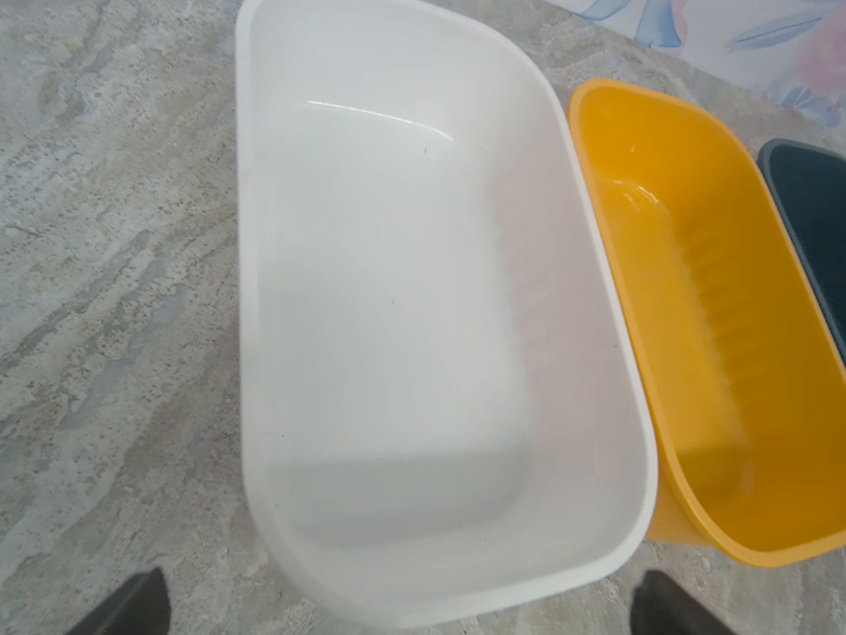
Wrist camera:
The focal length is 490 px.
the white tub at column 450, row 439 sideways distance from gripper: Right: 3 centimetres.
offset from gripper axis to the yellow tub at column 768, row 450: Right: 23 centimetres, then down: 11 centimetres.
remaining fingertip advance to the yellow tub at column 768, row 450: 17 centimetres.
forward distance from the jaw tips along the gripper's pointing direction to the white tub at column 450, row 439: 12 centimetres.
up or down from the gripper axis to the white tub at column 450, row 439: Down.
